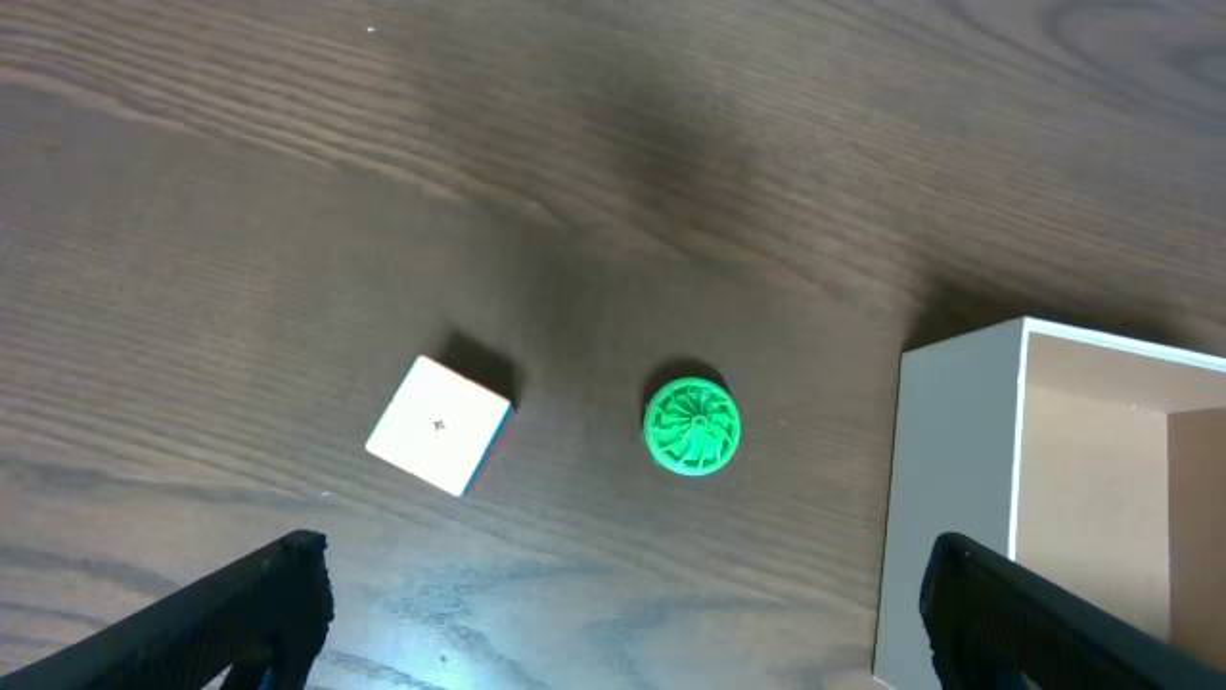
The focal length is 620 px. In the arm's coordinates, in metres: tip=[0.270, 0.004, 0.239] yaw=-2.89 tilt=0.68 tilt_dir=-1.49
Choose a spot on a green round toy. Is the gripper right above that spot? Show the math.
Green round toy: pixel (692, 420)
Going straight down, the gripper lands at: (550, 502)
Error right in the picture ≈ 0.072 m
Error up in the picture ≈ 0.043 m
Picture right, in the arm's axes = (cos(yaw), sin(yaw)) = (cos(-2.89), sin(-2.89)) = (-0.969, -0.249)
Picture up, in the arm's axes = (-sin(yaw), cos(yaw)) = (0.249, -0.969)
Move = error right × picture right + error up × picture up = 0.072 × (-0.969, -0.249) + 0.043 × (0.249, -0.969) = (-0.059, -0.060) m
Goal = tip + move = (0.270, 0.004) + (-0.059, -0.060) = (0.211, -0.056) m
Length of the move = √((-0.059)² + (-0.060)²) = 0.084 m
Lined up (within 0.02 m)? 0.084 ≥ 0.02, so no
